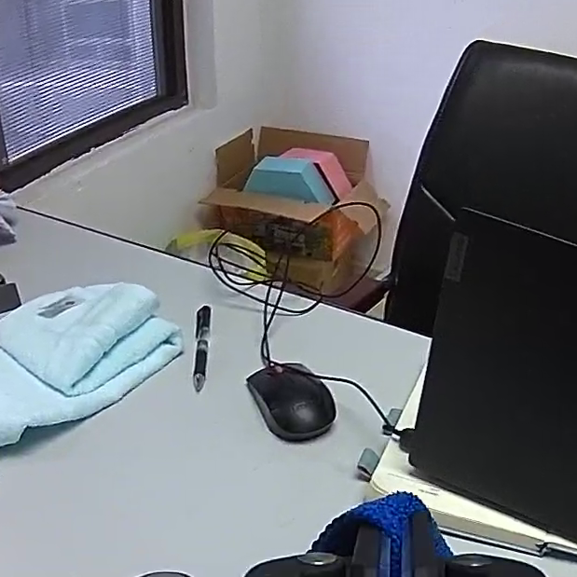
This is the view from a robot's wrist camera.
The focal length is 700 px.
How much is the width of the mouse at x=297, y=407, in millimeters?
It measures about 62 mm.
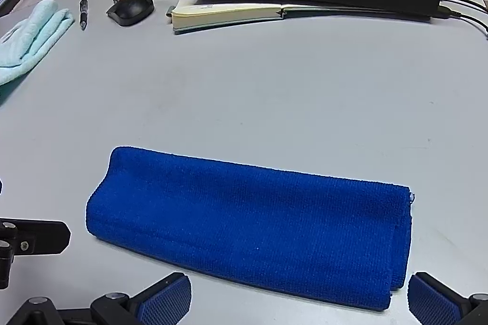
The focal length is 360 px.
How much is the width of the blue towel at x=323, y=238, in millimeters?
It measures about 84 mm.
